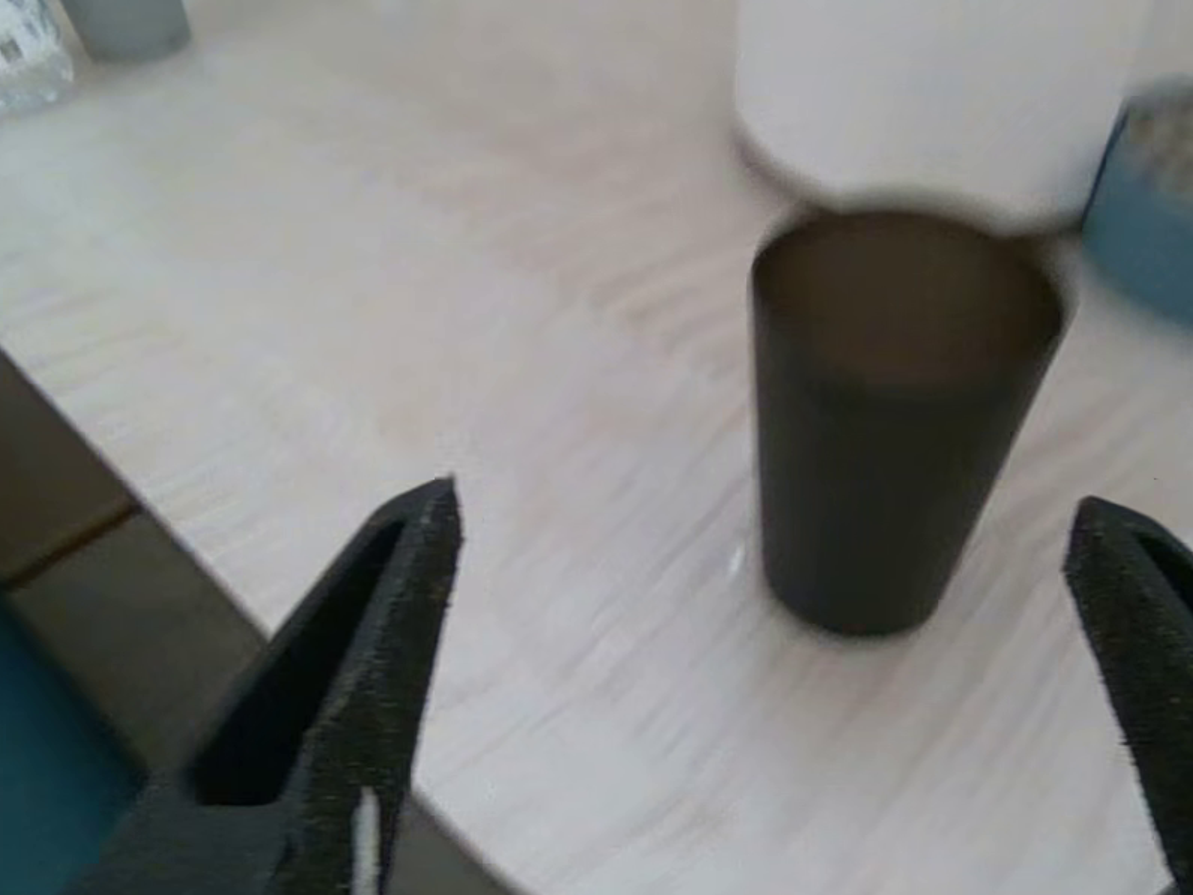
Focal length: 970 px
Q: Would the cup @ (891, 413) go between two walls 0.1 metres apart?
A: Yes
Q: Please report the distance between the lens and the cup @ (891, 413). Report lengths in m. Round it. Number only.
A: 0.22
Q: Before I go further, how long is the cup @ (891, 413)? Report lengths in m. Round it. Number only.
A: 0.12
